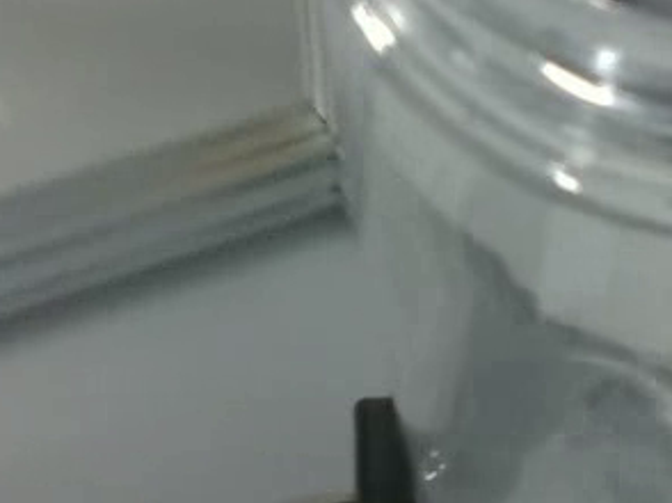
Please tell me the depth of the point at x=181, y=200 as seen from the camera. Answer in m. The point at x=181, y=200 sits about 0.951m away.
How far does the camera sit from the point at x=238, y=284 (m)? It's roughly 0.949m from the lens.
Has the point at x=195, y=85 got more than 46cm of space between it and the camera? yes
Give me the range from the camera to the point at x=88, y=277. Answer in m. Its depth is about 0.936m.
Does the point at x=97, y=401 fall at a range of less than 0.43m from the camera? no
